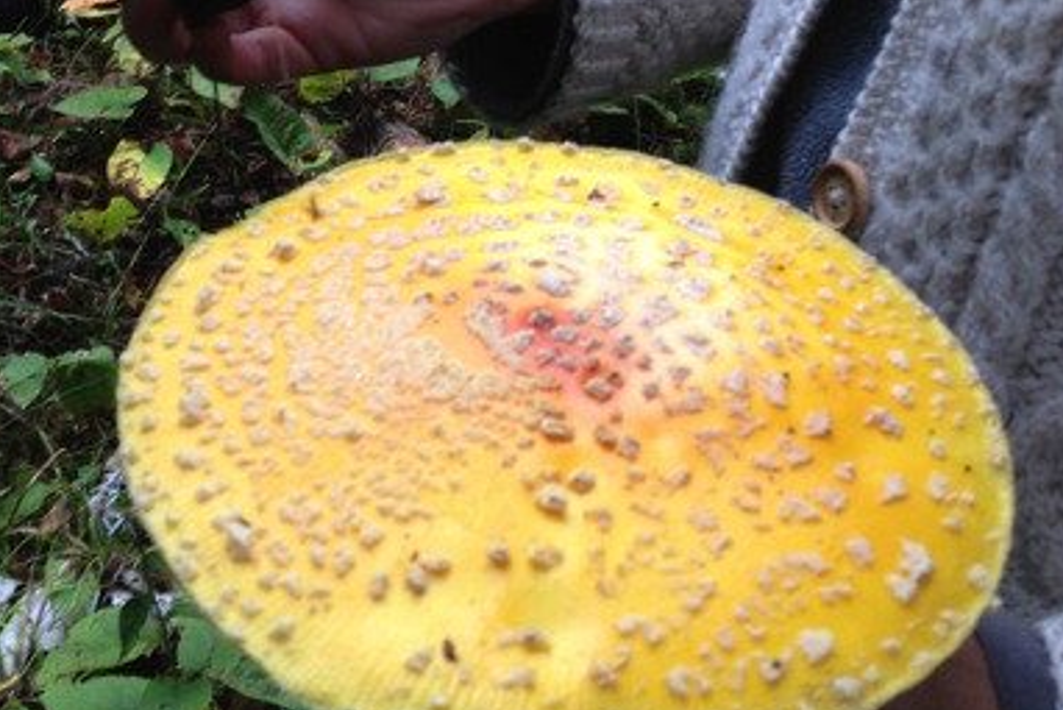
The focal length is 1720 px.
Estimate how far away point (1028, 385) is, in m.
0.490
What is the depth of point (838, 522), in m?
0.412
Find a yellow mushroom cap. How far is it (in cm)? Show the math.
Pixel: (563, 460)
Endpoints: (121, 385), (1005, 535)
Apparent size = sqrt((1005 - 121)^2 + (535 - 385)^2) = 897 px
Physical size ≈ 21.9 cm
Distance = focal length * physical size / apparent size = 1720 * 21.9 / 897 = 42.0 cm
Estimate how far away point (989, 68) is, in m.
0.486
